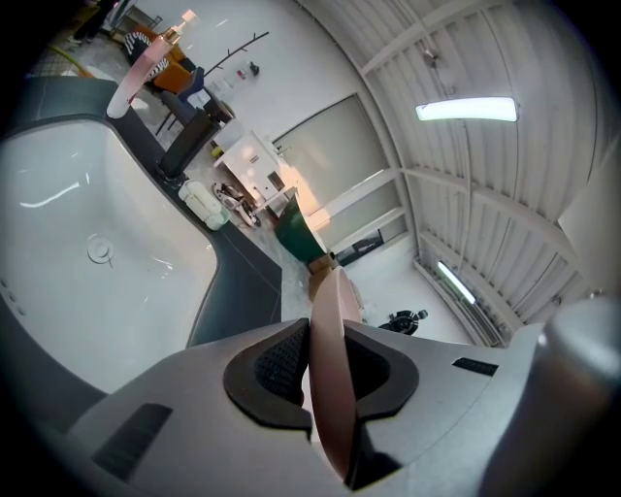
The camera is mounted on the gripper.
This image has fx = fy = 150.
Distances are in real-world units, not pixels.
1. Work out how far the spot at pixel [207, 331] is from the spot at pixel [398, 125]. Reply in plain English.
Straight line: 328 cm.
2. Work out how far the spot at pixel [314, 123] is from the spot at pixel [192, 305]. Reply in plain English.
Straight line: 290 cm.
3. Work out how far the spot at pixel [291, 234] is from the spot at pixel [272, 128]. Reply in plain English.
Straight line: 178 cm.
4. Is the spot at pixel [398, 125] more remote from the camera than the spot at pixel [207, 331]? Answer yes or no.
yes
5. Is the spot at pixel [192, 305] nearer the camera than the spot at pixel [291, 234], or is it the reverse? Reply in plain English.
The spot at pixel [192, 305] is closer.
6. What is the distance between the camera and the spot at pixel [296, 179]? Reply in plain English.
Close to 255 cm.
